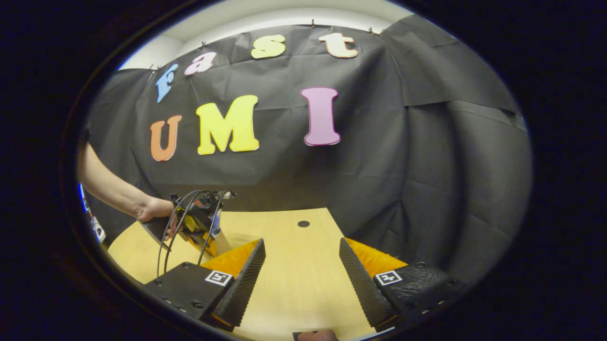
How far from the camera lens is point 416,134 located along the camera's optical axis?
0.56 m

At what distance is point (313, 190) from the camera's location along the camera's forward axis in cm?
71.3

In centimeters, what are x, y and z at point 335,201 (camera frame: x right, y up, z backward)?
(15.1, -14.7, -72.9)

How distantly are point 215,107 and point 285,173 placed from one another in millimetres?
535

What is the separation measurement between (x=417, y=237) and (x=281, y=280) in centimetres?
63.9

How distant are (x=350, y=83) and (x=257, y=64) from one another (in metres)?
0.51

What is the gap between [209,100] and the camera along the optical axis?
59.1 centimetres

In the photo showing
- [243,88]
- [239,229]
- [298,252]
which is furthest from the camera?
[243,88]

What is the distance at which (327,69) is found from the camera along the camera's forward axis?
0.58m

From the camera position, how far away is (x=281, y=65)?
1.916 ft

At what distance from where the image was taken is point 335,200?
0.73 m

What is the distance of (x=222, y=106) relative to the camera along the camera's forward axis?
608 mm

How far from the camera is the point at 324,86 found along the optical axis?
1.968 ft

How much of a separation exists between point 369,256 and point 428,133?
68.9cm

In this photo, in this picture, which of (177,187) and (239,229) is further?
(177,187)

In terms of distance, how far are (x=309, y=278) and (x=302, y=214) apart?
1.242 feet

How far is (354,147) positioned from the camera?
667 mm

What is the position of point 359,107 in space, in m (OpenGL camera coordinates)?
(0.260, 0.361, -0.620)

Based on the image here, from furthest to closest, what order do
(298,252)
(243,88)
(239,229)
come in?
(243,88), (239,229), (298,252)

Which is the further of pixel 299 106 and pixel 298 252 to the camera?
pixel 299 106

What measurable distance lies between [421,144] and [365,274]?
0.71 m

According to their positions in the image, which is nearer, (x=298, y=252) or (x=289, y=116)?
(x=298, y=252)

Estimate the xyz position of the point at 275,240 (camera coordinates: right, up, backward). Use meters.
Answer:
(-0.104, -0.265, -0.486)
